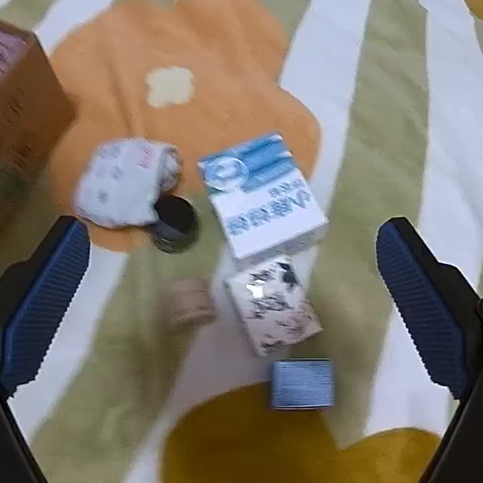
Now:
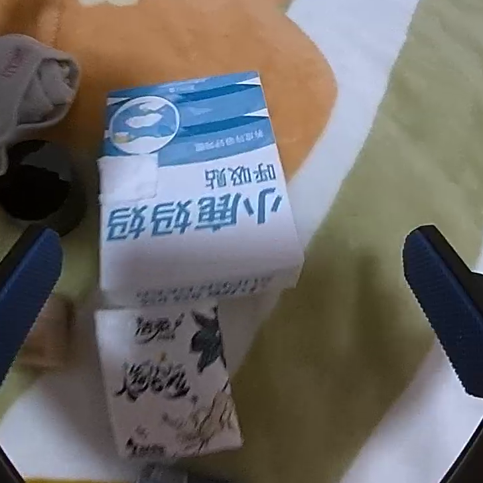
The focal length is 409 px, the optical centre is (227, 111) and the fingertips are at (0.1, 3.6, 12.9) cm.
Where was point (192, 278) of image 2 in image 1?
[276, 244]
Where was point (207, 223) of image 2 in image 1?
[278, 214]
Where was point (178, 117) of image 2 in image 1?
[245, 166]
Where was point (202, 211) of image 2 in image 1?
[273, 209]
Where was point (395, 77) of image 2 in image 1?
[353, 113]
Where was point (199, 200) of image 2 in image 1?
[270, 204]
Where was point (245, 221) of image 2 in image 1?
[295, 208]
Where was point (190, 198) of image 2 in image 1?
[264, 204]
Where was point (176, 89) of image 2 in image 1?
[237, 150]
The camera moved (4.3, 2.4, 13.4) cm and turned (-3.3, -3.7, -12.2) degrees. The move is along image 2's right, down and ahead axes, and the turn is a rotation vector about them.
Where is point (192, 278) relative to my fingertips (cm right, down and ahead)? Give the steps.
In image 1: (276, 244)
Lens distortion: too large to triangulate
Estimated depth ≈ 11.7 cm
Right of the camera ≈ -1.1 cm
Down from the camera ≈ 5.1 cm
Offset = (right, down, depth) - fingertips = (-1.1, 5.1, 11.7) - (0.1, 3.6, 12.9) = (-1.2, 1.5, -1.2) cm
Between the fingers? maybe
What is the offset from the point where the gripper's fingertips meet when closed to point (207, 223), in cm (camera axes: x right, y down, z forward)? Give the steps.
In image 1: (278, 214)
Lens distortion: small
Corrected for the turn = (278, 214) rotated by (3.3, 3.7, 12.2) degrees = (284, 201)
Parallax in x = 284 - 207 = 77 px
Pixels from centre = 284 - 227 = 57 px
Depth = (focal length × move right - pixels from centre × move ahead) / parallax = (409 × 4.3 - 57 × 13.4) / 77 = (1758.7 - 763.8) / 77 = 994.9 / 77 = 12.9 cm
Right of the camera ≈ -0.6 cm
Down from the camera ≈ 3.7 cm
Offset = (right, down, depth) - fingertips = (-0.6, 3.7, 12.9) - (0.1, 3.6, 12.9) = (-0.7, 0.1, 0.0) cm
Between the fingers? yes
